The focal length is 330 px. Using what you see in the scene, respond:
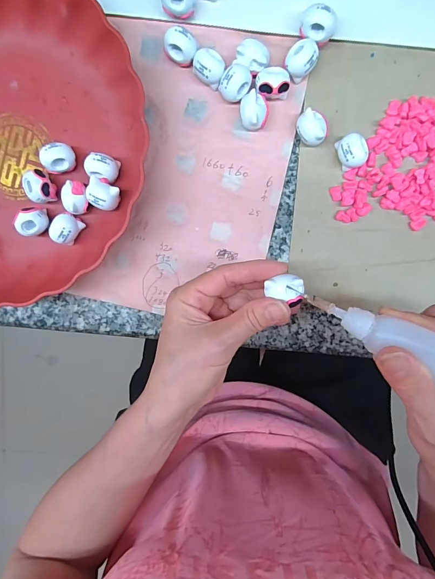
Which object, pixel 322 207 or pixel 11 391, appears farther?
pixel 11 391

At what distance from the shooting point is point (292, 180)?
0.281 m

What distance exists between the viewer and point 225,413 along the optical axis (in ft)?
1.168

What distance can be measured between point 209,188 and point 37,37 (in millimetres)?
186

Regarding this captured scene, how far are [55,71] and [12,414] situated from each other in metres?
1.143

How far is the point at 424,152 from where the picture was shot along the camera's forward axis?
265 mm

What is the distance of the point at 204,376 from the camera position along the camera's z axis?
218mm

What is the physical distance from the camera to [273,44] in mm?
269

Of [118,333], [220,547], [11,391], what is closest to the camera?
[220,547]

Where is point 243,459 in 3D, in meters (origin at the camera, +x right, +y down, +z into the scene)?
(0.024, 0.154, 0.301)

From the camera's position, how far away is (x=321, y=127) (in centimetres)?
25.7

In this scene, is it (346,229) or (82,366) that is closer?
(346,229)

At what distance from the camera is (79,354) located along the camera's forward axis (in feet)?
3.780

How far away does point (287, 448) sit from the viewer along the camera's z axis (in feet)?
1.104

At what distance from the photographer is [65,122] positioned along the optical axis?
282 millimetres

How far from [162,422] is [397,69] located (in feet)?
1.071

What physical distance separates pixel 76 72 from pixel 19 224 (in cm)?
13.5

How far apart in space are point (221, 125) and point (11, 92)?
0.180 metres

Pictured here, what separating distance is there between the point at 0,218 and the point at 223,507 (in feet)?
0.979

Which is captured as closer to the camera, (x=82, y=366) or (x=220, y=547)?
(x=220, y=547)

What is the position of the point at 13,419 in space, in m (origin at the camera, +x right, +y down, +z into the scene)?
(-0.672, 0.427, 1.094)

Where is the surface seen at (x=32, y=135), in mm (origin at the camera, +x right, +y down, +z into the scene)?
(-158, -131, 284)

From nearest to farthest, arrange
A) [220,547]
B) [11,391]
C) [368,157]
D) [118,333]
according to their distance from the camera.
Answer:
[220,547]
[368,157]
[118,333]
[11,391]
